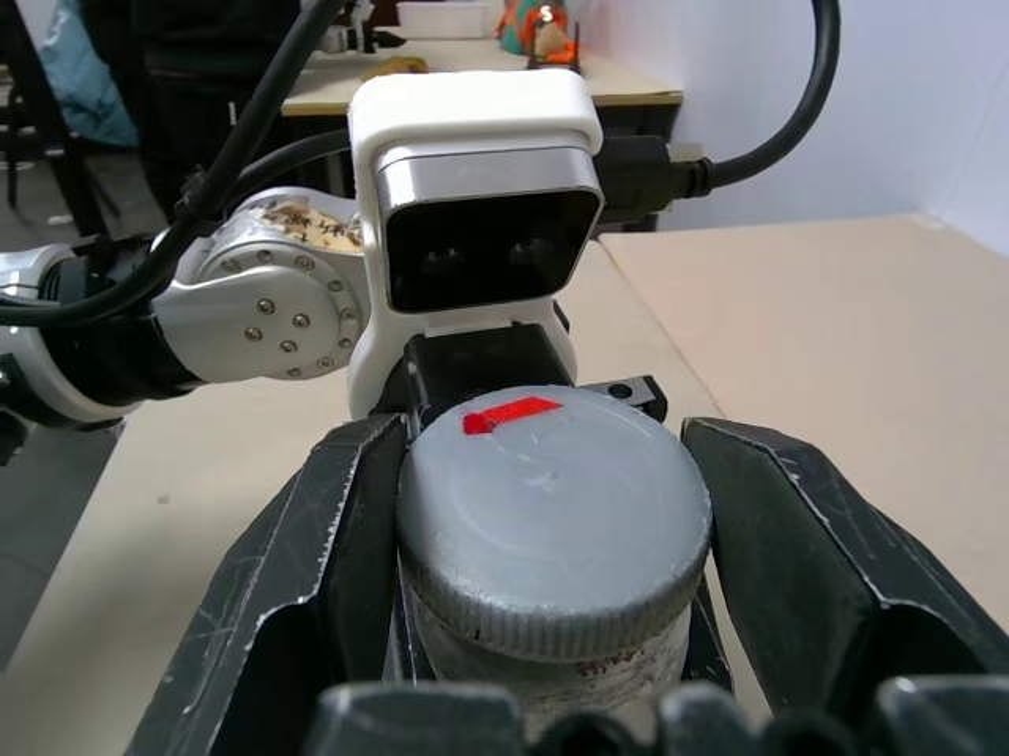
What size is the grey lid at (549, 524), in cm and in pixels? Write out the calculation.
Real span ≈ 4.4 cm
Endpoints: (399, 524), (710, 524)
Span in the image = 710 - 399 = 311 px
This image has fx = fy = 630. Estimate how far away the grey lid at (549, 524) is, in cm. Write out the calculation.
Depth = focal length * real span / span in the image = 630 * 4.4 / 311 = 8.9 cm
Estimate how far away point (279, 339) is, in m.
0.212
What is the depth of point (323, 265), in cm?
19.7
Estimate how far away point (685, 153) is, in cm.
13.9
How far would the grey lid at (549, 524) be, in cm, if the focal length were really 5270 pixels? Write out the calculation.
Depth = focal length * real span / span in the image = 5270 * 4.4 / 311 = 74.6 cm
